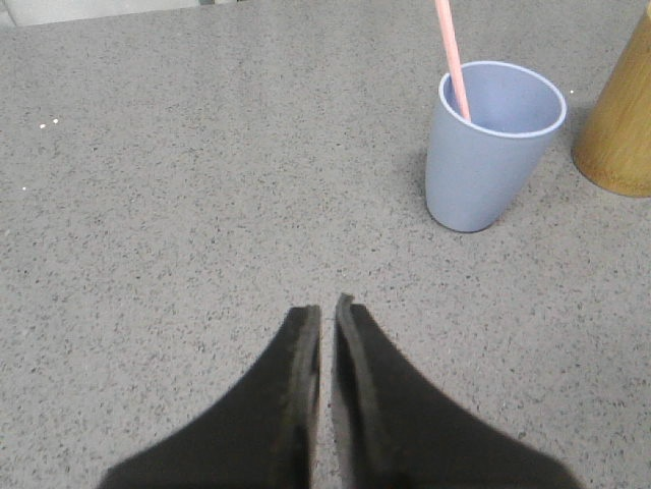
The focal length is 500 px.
Q: If the image is split into two equal columns numbered 0 and 1 from the left, which holds the yellow-brown bamboo holder seen at 611,152, column 1 or column 0? Return JSON.
A: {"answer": "column 1"}
Q: The yellow-brown bamboo holder seen at 611,152 should sit in the middle of the final image. Trimming is not allowed, only adding canvas: which side, right or left? Return JSON.
A: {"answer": "right"}
Q: Poking the blue cup so it moves away from the image's vertical centre line: right or left side? Return JSON.
A: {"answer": "left"}
